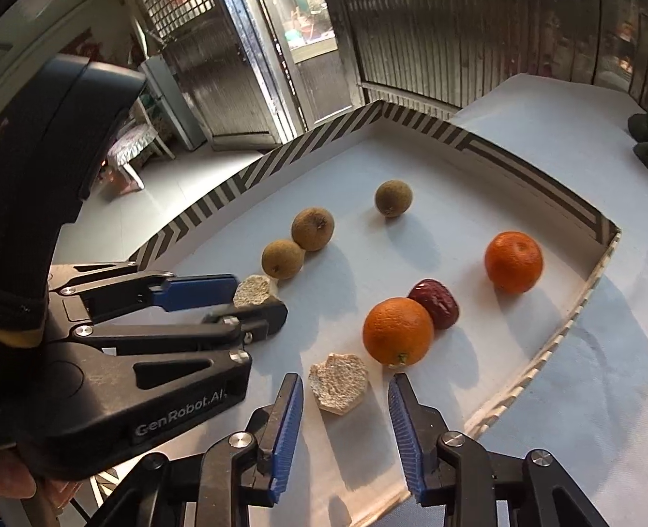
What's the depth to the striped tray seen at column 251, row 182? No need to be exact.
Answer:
23 centimetres
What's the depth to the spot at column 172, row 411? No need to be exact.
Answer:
7 centimetres
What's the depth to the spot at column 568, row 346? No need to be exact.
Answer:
12 centimetres
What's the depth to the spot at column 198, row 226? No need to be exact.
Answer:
22 centimetres
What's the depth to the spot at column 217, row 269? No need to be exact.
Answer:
21 centimetres
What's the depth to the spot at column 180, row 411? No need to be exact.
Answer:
7 centimetres
